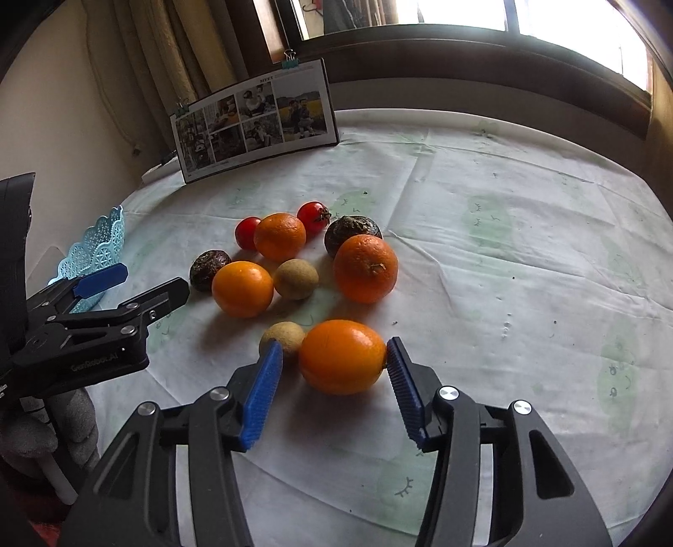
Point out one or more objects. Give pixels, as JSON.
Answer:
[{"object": "small tan fruit", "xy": [281, 337]}]

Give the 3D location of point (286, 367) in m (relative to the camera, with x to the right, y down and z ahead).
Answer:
(-0.028, 0.051, 0.141)

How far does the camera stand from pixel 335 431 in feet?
0.369

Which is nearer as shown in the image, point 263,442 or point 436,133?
point 263,442

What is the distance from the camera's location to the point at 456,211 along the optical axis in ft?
0.648

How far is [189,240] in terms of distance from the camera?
0.854ft

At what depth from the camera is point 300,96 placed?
0.314 meters

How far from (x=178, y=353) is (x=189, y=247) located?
133 millimetres

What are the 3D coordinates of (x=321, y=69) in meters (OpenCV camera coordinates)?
(-0.018, -0.304, 0.286)

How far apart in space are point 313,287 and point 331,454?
10.1cm

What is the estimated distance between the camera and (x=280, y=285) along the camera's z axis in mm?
163

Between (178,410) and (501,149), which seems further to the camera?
(501,149)

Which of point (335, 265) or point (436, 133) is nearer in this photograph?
point (335, 265)

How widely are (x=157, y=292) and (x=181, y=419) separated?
0.090m

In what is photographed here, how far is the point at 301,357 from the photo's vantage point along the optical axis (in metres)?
0.116

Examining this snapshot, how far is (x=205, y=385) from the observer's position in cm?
14.2

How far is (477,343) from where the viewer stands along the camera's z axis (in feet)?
0.404

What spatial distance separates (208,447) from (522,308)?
169mm
